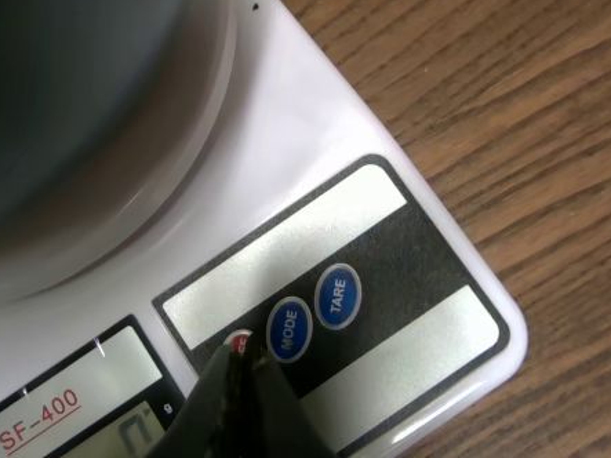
Question: If a line-scan sensor read this frame column by column starting from the left edge, which would it capture first, the display or the MODE button located at (286, 330)?
Answer: the display

Question: Hit the scale located at (414, 258) sideways toward the nearest side edge of the frame. Which way is that, left or right?
Answer: right

Question: If x increases rightward in the image, is the image x of the display minus the image x of the MODE button located at (286, 330) negative or positive?
Answer: negative

Question: With a gradient filter shading the lower part of the frame, which of the MODE button located at (286, 330) or the display receives heavier shading?
Answer: the display

